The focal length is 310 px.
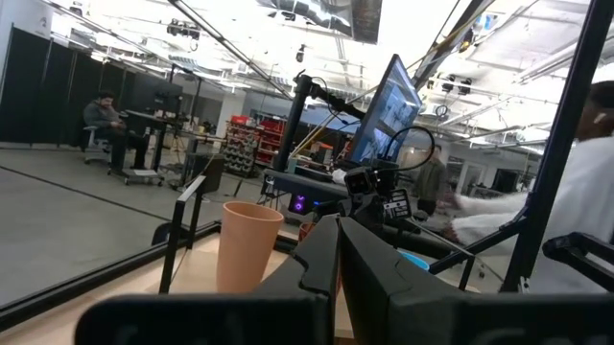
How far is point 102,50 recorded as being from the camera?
4.445m

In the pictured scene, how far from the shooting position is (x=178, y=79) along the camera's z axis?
4774mm

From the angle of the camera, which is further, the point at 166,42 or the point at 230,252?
the point at 166,42

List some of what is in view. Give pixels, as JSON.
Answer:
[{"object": "table", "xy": [201, 272]}]

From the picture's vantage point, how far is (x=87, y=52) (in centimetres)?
431.0

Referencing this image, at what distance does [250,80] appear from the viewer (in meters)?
4.823

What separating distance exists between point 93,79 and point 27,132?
1083mm

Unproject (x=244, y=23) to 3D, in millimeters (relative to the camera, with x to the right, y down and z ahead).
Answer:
(-969, -2253, 4571)

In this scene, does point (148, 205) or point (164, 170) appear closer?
point (148, 205)

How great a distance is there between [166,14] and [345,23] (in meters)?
2.730

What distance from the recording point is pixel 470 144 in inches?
173.52

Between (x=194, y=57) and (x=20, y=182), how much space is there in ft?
9.197

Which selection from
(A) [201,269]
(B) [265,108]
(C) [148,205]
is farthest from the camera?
(B) [265,108]

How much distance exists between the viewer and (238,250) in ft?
1.375

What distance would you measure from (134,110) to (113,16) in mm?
1472

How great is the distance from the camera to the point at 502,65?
12.670 ft

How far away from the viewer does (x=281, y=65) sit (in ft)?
15.401

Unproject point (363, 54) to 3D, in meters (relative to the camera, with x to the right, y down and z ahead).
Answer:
(0.764, -1.740, 4.433)
